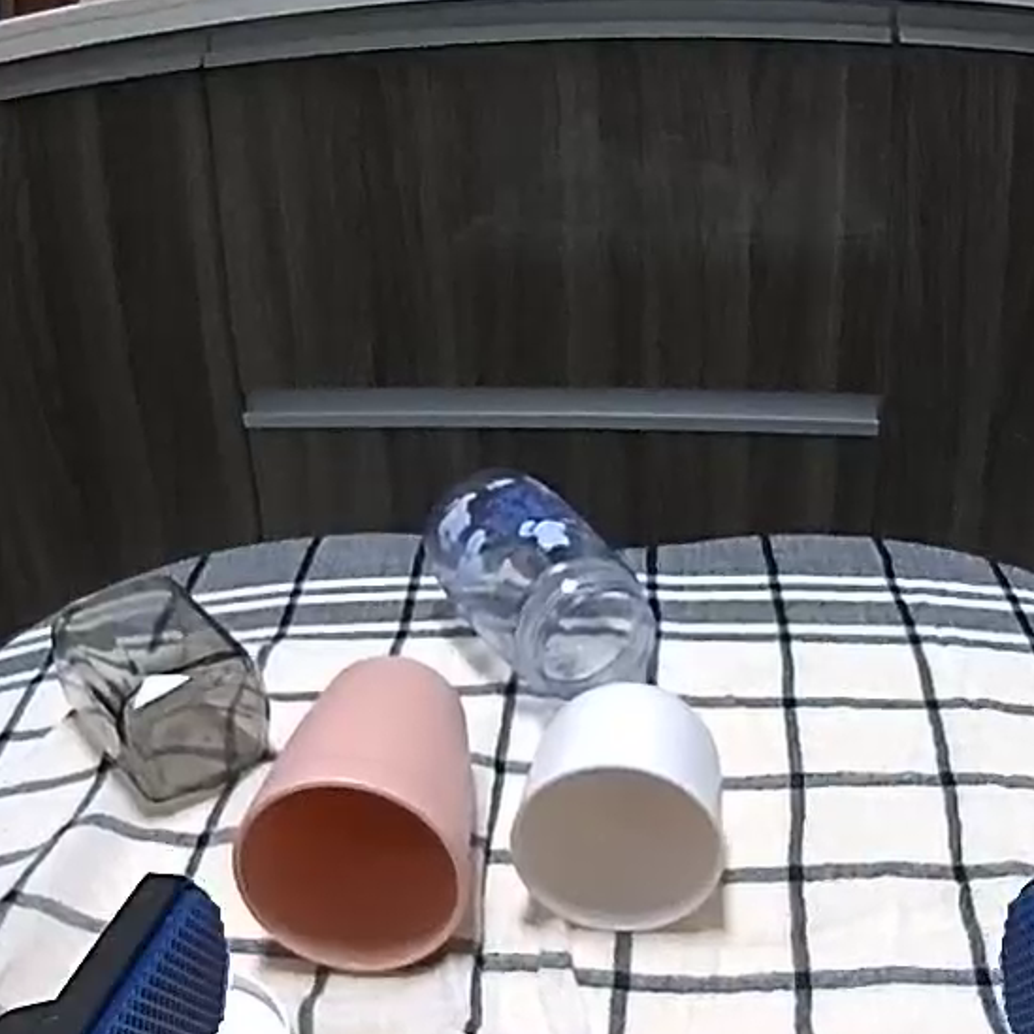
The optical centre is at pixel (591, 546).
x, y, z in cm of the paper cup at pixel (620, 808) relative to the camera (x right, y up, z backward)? 0.3, -7.1, -35.1
